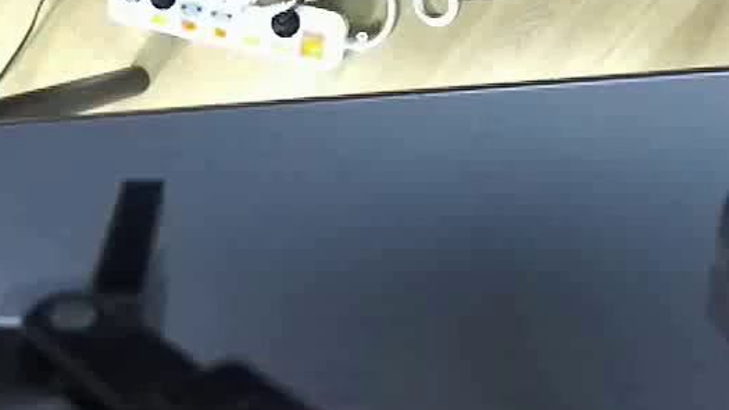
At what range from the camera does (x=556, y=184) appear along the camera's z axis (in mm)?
543

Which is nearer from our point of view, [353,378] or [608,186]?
[608,186]

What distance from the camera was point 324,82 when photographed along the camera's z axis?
1304mm

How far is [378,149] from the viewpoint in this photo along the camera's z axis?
0.553 meters

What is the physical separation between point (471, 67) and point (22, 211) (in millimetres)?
776

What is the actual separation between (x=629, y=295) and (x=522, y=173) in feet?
0.272

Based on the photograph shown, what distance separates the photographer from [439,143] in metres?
0.547

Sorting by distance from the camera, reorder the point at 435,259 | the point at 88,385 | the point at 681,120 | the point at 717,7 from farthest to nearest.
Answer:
the point at 717,7, the point at 435,259, the point at 681,120, the point at 88,385

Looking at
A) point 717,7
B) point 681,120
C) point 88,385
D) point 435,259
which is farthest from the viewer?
point 717,7

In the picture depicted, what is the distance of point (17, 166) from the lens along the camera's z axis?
23.15 inches

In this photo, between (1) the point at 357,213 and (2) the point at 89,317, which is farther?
(1) the point at 357,213

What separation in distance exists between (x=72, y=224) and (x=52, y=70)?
2.732 feet

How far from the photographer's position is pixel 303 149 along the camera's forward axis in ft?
1.834

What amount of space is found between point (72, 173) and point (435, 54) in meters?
0.758

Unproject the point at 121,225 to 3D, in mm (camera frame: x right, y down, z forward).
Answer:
(-34, 3, 140)

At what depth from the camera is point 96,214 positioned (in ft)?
1.925

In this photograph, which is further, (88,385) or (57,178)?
(57,178)

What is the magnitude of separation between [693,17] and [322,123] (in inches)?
31.49

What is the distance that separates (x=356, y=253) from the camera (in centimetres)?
56.7

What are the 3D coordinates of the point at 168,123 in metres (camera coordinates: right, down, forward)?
(-0.111, -0.046, 0.568)

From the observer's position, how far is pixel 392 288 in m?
0.569

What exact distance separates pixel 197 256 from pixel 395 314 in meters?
0.116

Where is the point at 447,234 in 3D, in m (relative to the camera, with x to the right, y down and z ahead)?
(0.043, 0.015, 0.558)
